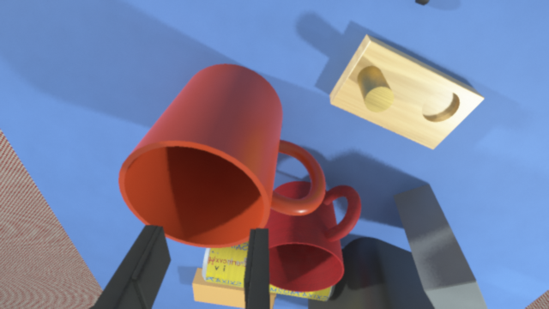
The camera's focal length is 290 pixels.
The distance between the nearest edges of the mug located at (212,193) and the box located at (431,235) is 0.090 m.
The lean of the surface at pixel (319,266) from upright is 3 degrees.
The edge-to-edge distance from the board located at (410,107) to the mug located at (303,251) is 0.053 m.
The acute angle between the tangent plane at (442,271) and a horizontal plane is 90 degrees.
